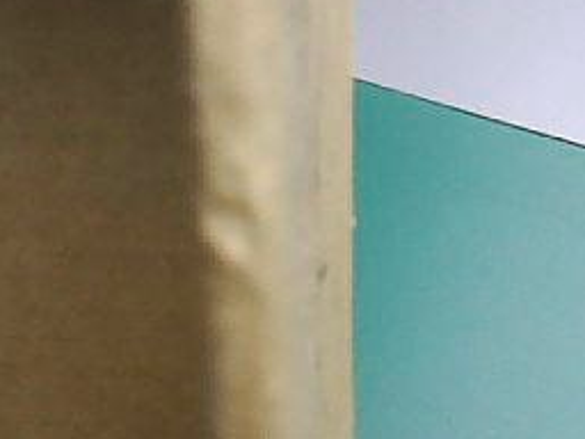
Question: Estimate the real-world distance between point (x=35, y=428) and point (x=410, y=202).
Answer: Roughly 46.4 cm.

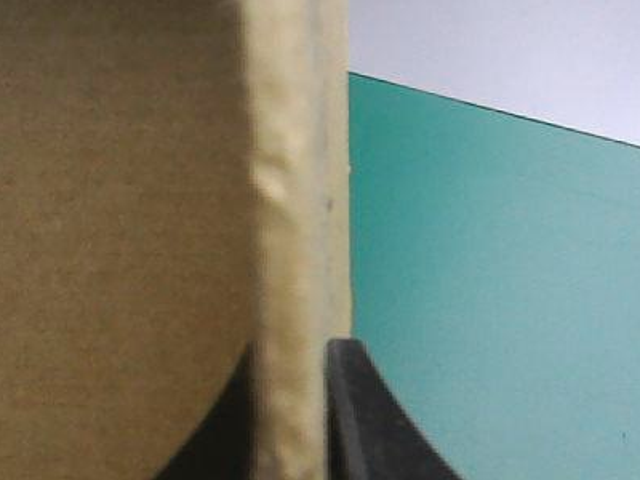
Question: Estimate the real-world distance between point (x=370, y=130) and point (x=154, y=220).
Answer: Roughly 46.2 cm.

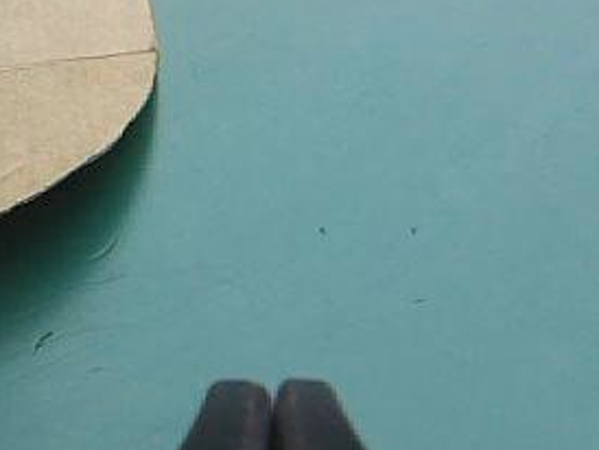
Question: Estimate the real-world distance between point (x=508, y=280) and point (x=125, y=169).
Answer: Roughly 11.3 cm.

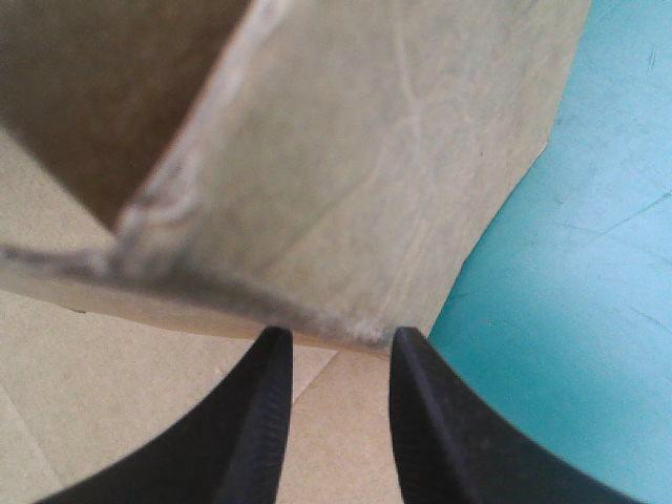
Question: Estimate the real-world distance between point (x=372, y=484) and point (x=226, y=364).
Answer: Roughly 8.7 cm.

